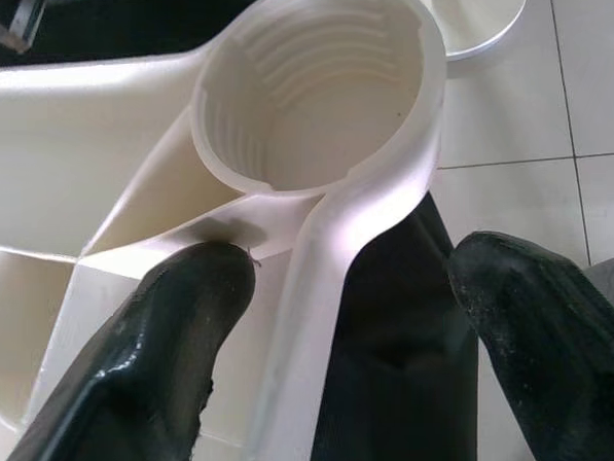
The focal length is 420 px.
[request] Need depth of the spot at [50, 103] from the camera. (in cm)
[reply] around 12.9 cm
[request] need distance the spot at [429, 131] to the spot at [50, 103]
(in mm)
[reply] around 114 mm
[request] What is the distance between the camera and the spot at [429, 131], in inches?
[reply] around 3.3 in
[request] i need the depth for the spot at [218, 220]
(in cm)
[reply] around 9.2 cm
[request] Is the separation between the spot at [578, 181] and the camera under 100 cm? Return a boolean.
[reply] true
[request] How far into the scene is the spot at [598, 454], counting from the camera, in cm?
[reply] around 5.7 cm
